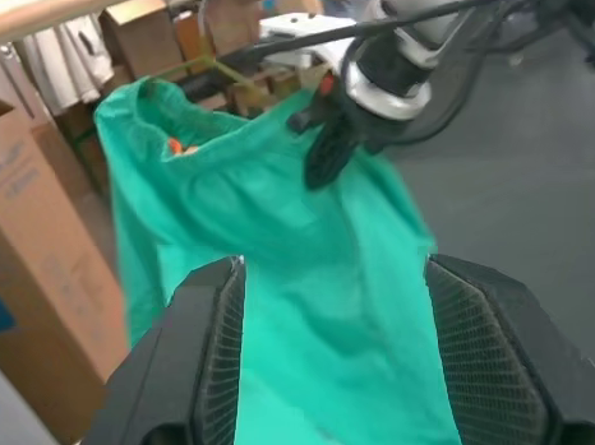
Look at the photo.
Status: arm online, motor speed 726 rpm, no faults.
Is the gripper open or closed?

The gripper is open.

Less than 13 cm from the camera: is that where the spot at 443,4 is?

No

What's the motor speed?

726 rpm.

Say the depth of the spot at 516,386. Answer in a sentence.

The z-distance from the camera to the spot at 516,386 is 6.6 cm.

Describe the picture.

Between two dark gripper fingers, a green piece of fabric hangs near another black and silver robotic device, with cardboard boxes in the background.

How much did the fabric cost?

I can't tell from the photo.

